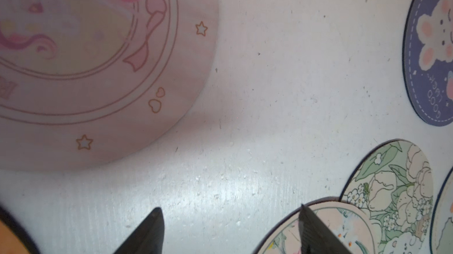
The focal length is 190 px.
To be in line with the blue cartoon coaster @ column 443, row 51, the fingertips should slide 25.6 cm to the right.
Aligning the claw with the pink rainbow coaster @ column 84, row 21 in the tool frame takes 7.9 cm to the left and 8.1 cm up.
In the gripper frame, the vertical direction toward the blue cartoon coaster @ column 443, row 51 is up.
